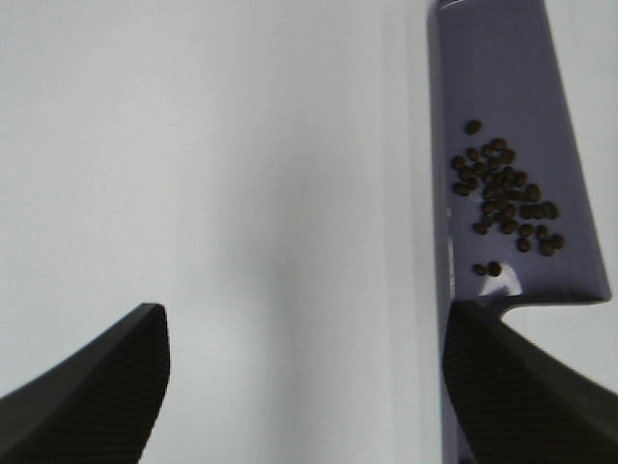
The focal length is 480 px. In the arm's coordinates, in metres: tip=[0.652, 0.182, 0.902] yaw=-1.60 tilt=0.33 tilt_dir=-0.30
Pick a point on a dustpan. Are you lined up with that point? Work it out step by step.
Dustpan: pixel (492, 77)
Going straight down, the gripper lands at: (274, 243)
Error right in the image ≈ 0.149 m
Error up in the image ≈ 0.115 m
Image right, in the arm's axes = (cos(yaw), sin(yaw)) = (cos(-1.60), sin(-1.60)) = (-0.029, -1.000)
Image up, in the arm's axes = (-sin(yaw), cos(yaw)) = (1.000, -0.029)
Move = error right × image right + error up × image up = 0.149 × (-0.029, -1.000) + 0.115 × (1.000, -0.029) = (0.111, -0.152) m
Target = tip + move = (0.652, 0.182) + (0.111, -0.152) = (0.763, 0.030) m
Length of the move = √(0.111² + (-0.152)²) = 0.188 m
Lined up (within 0.02 m)? 0.188 ≥ 0.02, so no
